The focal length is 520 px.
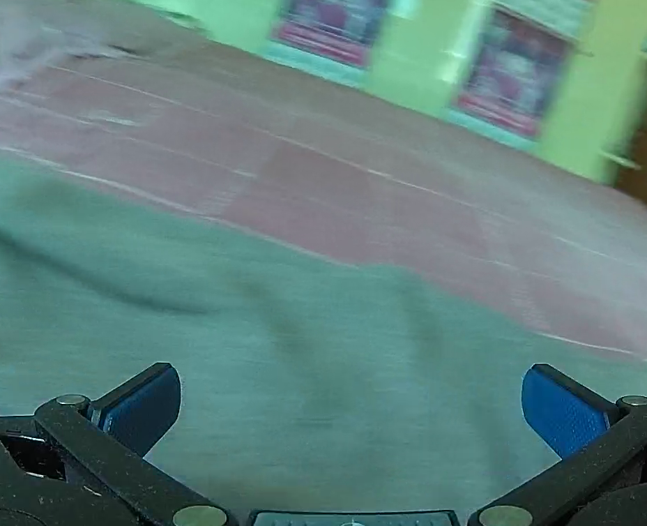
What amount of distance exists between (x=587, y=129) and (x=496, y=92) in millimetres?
457

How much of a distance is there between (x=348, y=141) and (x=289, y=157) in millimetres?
180

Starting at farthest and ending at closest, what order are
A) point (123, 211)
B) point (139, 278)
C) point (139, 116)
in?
point (139, 116) > point (123, 211) > point (139, 278)

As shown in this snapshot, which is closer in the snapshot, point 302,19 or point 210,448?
point 210,448

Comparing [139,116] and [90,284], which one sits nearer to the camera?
[90,284]

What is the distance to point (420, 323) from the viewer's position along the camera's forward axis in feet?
1.107

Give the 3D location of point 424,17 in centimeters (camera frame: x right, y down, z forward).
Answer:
(38.0, -94.6, 184.2)

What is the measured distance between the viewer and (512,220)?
0.683m

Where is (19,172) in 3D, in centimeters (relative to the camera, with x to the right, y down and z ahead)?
(-22.9, -6.6, 34.3)

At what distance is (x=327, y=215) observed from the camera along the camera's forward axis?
0.479m

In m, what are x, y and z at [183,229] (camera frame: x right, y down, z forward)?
(-0.097, -0.022, 0.353)

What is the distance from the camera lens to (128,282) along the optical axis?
283 mm

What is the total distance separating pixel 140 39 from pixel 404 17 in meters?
1.220

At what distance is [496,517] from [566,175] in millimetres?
1433

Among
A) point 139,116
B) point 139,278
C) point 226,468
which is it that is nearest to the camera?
point 226,468

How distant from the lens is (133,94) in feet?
2.032

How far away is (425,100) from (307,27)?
546 millimetres

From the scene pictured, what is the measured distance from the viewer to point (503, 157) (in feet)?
3.880

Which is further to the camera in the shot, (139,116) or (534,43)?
(534,43)

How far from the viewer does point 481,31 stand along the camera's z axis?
1856mm

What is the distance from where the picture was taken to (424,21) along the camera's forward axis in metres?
1.848

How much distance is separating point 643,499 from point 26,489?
0.298 feet

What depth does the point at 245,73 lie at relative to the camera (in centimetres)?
103.7
